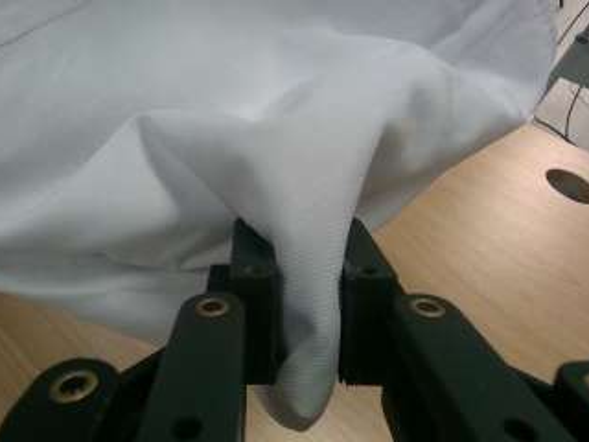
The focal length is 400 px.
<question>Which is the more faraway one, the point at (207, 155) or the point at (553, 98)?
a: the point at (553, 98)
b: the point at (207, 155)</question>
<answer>a: the point at (553, 98)</answer>
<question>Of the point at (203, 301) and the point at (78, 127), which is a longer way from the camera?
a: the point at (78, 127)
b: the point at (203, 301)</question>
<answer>a: the point at (78, 127)</answer>
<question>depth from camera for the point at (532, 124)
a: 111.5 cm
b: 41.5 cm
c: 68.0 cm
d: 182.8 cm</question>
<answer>d: 182.8 cm</answer>
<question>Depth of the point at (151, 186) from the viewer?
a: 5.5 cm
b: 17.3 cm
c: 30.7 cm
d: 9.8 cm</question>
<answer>d: 9.8 cm</answer>
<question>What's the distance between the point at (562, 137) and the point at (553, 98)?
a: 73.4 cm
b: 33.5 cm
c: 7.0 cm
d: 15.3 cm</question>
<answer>b: 33.5 cm</answer>
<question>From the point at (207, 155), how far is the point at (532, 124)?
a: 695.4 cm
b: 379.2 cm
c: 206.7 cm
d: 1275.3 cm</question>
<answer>c: 206.7 cm</answer>
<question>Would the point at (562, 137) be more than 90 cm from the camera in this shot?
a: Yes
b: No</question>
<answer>a: Yes</answer>
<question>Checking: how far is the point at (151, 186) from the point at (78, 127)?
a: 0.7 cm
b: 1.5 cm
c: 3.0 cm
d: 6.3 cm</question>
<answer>c: 3.0 cm</answer>
